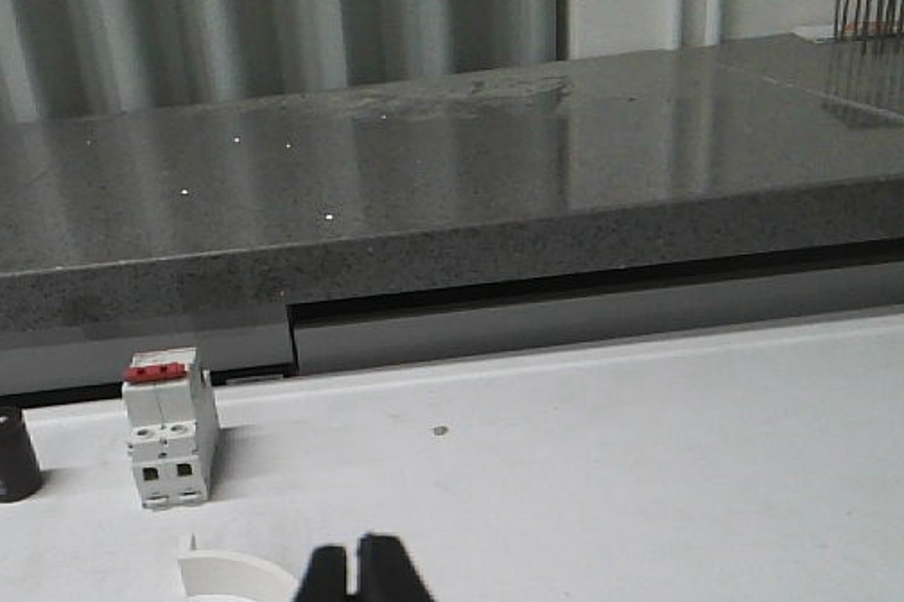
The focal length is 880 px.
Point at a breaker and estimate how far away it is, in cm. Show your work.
Pixel: (167, 389)
Edges: (165, 351), (179, 503)
Apparent span = sqrt((179 - 165)^2 + (503 - 351)^2) = 153 px
True span: about 8.1 cm
Distance from the camera = focal length * true span / apparent span = 880 * 8.1 / 153 = 46.6 cm
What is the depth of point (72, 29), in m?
1.02
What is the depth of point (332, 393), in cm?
56.7
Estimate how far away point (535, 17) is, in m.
1.02
